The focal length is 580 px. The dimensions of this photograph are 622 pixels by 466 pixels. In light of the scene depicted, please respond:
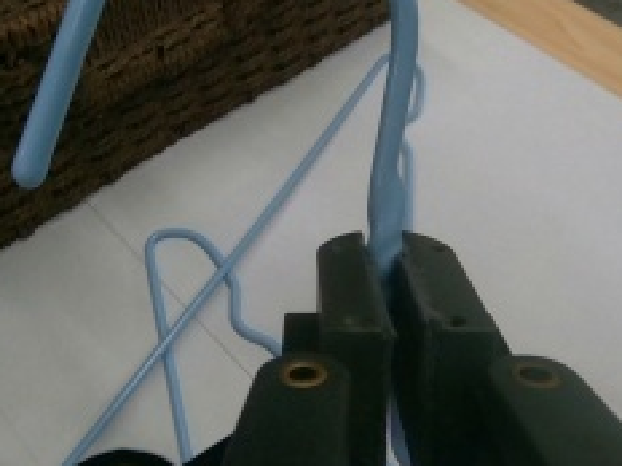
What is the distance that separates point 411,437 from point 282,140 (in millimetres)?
284

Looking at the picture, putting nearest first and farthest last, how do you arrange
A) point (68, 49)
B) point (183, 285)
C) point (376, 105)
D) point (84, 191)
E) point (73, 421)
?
point (68, 49) < point (73, 421) < point (183, 285) < point (84, 191) < point (376, 105)

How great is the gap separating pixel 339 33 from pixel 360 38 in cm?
2.7

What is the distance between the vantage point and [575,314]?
0.952 feet

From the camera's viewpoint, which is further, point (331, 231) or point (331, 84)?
point (331, 84)

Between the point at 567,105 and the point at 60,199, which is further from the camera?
the point at 567,105

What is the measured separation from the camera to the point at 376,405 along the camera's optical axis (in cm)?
7.4

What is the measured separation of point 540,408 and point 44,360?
0.26 metres

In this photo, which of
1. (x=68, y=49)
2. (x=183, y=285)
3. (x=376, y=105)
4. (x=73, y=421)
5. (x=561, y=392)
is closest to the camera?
(x=561, y=392)

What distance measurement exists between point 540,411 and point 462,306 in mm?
20

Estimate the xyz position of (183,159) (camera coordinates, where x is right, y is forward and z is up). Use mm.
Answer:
(-73, 340, 42)

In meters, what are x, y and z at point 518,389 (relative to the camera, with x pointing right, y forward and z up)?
(0.024, 0.066, -0.018)

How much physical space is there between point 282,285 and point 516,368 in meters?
0.23

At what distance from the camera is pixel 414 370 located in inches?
3.10

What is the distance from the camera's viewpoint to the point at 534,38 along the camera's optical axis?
44.1 cm

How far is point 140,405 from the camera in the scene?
0.26 m

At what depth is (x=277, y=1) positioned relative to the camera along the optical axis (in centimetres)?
32.4

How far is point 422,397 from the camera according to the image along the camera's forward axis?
7.5 centimetres

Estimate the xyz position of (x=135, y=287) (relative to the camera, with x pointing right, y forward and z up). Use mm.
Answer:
(-88, 294, -28)

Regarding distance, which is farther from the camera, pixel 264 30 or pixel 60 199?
pixel 264 30

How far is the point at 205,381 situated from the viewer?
0.879 ft

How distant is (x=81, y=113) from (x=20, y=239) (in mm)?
76

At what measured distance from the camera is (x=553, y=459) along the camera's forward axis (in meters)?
0.05
